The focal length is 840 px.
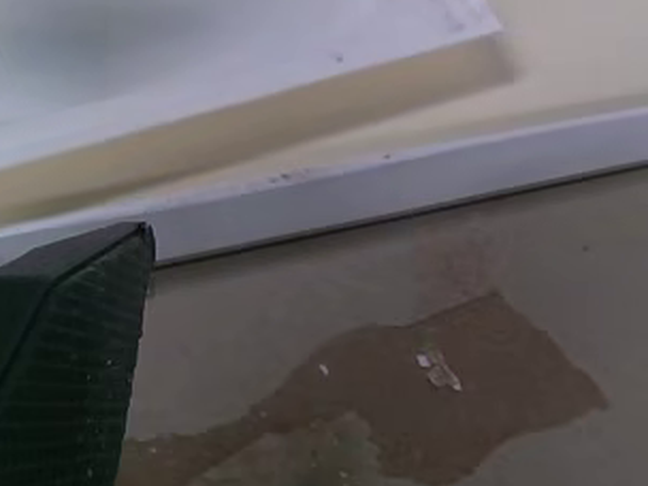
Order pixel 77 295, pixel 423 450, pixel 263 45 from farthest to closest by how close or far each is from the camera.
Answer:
pixel 263 45
pixel 423 450
pixel 77 295

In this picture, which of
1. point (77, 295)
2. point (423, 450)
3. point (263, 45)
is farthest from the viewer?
point (263, 45)

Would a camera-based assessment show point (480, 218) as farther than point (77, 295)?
Yes

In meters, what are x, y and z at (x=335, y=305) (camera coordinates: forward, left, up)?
(0.165, -0.002, -0.012)

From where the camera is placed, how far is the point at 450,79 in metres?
0.209

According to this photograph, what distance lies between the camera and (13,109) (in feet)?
0.611

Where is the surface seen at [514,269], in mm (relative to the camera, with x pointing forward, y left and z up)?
(175, -40, -5)

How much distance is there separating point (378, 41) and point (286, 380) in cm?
9.5

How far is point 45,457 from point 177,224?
9.7 centimetres

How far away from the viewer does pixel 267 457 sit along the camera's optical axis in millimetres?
147

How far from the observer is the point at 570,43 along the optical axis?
0.221 metres

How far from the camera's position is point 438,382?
0.159 metres

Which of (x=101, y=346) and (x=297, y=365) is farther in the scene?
(x=297, y=365)

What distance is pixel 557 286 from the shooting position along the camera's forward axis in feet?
0.570

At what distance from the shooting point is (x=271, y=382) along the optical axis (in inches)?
6.09

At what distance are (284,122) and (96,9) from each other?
58 mm

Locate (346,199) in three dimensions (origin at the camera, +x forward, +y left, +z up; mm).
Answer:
(175, -5, 9)

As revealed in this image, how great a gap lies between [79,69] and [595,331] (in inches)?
5.08

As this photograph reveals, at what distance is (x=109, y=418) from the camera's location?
0.086m

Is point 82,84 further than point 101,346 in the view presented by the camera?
Yes

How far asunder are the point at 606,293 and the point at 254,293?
7.3 cm

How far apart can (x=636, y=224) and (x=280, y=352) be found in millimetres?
86

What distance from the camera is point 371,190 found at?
0.177 meters
